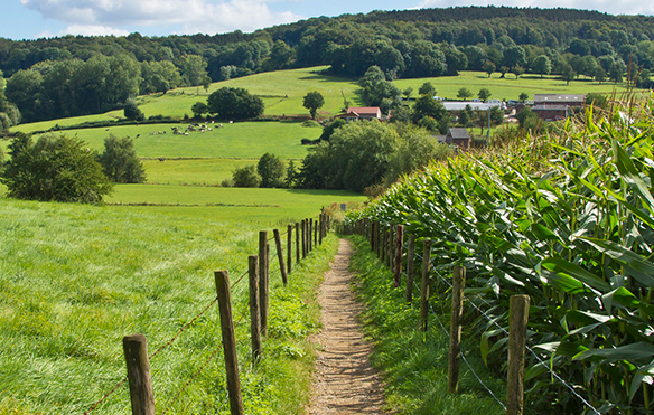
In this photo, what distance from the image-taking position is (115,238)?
1604 cm

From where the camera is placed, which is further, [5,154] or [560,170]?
[5,154]

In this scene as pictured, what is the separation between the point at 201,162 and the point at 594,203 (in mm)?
72485

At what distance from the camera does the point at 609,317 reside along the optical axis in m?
3.29

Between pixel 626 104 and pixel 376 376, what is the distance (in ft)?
13.5

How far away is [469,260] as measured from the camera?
651 cm

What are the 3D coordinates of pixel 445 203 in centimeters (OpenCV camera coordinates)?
(174, -6, 919)

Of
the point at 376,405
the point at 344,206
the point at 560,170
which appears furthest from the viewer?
the point at 344,206

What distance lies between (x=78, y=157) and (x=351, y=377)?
38.5m

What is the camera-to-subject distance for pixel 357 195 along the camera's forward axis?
2649 inches

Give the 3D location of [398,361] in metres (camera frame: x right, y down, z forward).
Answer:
(0.86, 1.89, 7.56)

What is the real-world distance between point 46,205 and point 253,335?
20.6 metres

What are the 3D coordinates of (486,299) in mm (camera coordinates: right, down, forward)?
(1708, 988, 6669)

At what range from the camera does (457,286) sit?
19.6ft

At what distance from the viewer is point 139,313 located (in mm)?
8284

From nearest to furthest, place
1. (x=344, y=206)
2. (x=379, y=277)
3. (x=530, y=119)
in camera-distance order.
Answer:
(x=530, y=119), (x=379, y=277), (x=344, y=206)

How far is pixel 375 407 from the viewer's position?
6.48 metres

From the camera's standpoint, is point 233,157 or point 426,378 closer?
point 426,378

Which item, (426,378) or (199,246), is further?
(199,246)

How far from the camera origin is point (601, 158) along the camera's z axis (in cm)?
514

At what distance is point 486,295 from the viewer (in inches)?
274

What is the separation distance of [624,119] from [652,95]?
0.47 metres

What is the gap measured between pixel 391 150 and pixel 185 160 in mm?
25997
